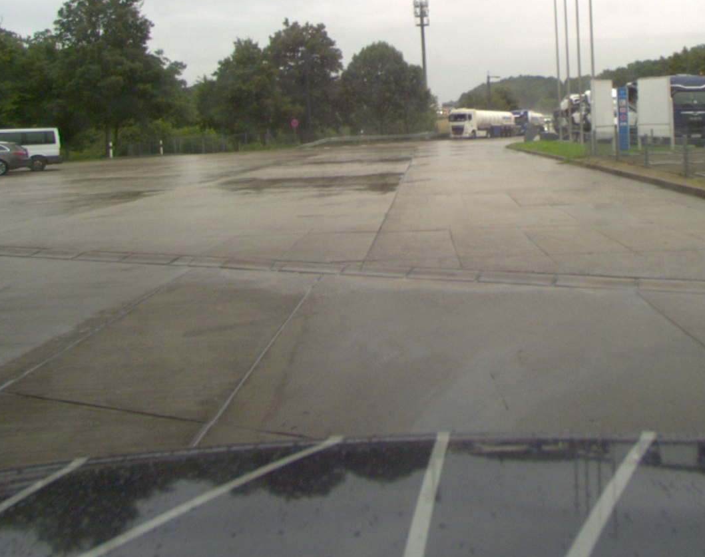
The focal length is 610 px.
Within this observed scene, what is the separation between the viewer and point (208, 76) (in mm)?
58723

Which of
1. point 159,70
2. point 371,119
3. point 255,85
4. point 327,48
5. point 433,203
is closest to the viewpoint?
point 433,203

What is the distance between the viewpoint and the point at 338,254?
818 centimetres

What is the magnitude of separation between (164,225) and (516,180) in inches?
386

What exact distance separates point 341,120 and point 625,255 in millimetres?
55482

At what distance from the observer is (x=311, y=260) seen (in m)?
7.87

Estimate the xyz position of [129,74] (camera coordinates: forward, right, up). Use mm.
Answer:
(41959, -15048, 13824)

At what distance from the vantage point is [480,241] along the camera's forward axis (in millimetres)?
8492

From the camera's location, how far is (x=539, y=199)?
40.1 ft

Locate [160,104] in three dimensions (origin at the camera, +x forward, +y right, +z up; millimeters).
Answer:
(48682, -15004, 13698)

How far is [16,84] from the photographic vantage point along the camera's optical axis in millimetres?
42293

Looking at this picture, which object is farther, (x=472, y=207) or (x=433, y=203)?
(x=433, y=203)

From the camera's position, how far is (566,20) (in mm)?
30106

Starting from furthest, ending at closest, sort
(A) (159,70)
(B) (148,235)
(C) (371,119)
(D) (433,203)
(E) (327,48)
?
(C) (371,119) → (E) (327,48) → (A) (159,70) → (D) (433,203) → (B) (148,235)

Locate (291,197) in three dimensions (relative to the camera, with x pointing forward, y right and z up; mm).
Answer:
(14770, -1380, 1907)

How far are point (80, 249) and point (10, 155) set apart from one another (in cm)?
2111

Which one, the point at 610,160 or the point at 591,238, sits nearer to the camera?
the point at 591,238

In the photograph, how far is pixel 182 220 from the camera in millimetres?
12059

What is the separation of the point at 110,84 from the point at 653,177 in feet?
124

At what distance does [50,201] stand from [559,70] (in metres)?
27.6

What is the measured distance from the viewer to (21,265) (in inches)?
349

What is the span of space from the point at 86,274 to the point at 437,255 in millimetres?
4321

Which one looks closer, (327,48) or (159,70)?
(159,70)
